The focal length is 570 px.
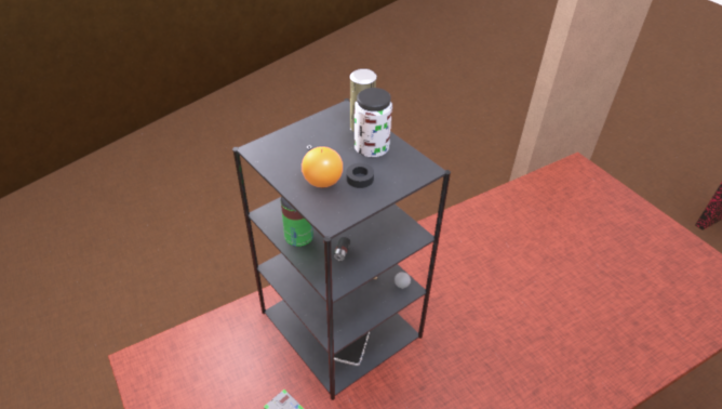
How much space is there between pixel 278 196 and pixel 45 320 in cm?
122.6

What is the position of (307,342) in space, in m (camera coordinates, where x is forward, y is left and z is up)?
(1.539, 0.147, -0.378)

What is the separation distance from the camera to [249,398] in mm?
1421

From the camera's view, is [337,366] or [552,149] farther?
[552,149]

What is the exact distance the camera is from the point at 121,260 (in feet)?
8.556

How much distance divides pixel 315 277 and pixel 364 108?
1.215ft

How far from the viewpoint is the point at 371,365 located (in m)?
1.494

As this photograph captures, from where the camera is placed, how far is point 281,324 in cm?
158.0

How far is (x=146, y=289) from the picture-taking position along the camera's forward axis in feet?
8.160

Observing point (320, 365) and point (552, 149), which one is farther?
point (552, 149)

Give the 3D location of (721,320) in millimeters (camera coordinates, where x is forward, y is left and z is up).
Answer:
(1636, -1001, -324)

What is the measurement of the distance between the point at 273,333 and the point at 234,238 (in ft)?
4.050

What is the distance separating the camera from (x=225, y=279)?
253.9cm

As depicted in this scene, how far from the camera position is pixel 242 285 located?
2519 millimetres

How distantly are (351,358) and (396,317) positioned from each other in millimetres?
187

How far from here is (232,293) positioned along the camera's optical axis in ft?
8.143

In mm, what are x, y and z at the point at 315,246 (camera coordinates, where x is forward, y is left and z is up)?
(1270, 104, -94)

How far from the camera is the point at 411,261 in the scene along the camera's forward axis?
5.803 ft

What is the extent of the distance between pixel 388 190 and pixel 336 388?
23.87 inches

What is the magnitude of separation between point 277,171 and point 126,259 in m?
1.764
